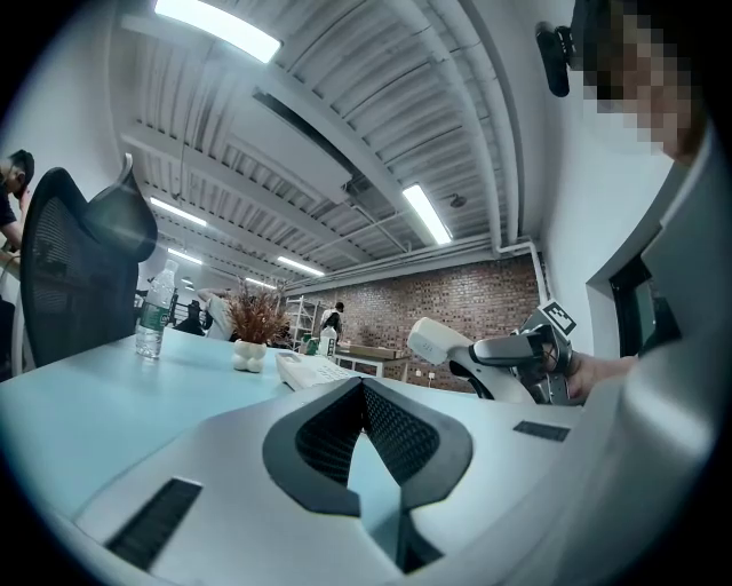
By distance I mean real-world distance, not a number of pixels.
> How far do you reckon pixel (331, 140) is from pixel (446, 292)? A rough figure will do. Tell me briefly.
~3.2m
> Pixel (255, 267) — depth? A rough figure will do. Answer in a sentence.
I'd say 4.3m.
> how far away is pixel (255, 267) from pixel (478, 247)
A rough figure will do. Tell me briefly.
Straight line: 5.4m.
